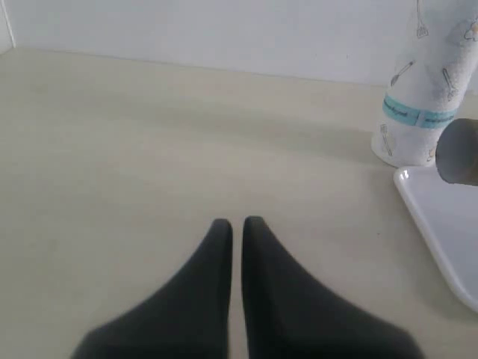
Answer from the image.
Would moving the gripper 60 centimeters in its pointing direction leave it still before the roll at (433, 90)? No
How far above or below the gripper's pointing line does the roll at (433, 90) sit in the in-hand camera? 0.6 centimeters up
tool tip to the tray at (441, 225), distance please 30.4 centimeters
Which way, and how far, should the hand shift sideways to be centered on the roll at (433, 90)? 20.4 centimeters right
